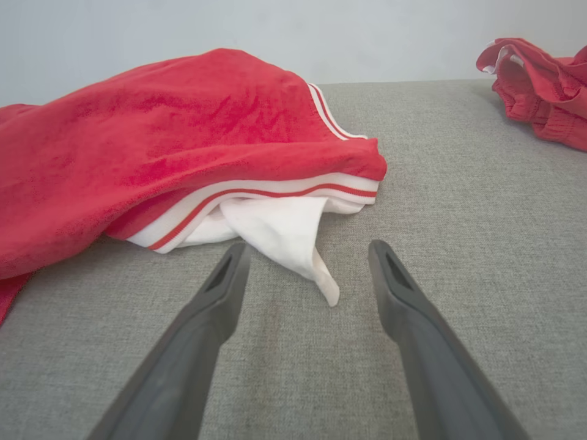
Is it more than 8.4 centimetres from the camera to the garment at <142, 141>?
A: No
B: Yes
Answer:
B
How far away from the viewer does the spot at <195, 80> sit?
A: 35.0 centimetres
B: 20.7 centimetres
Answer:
B
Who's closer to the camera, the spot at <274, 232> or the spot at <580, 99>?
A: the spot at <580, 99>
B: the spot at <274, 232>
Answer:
B
